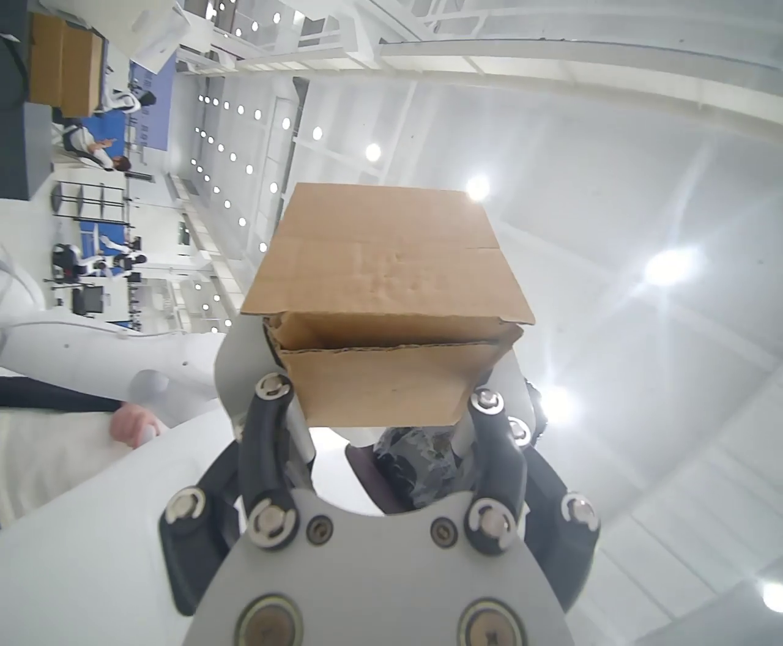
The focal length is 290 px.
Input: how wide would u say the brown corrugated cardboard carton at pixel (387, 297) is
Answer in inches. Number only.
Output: 3.3
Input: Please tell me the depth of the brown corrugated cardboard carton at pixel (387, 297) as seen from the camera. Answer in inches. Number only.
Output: 3.3
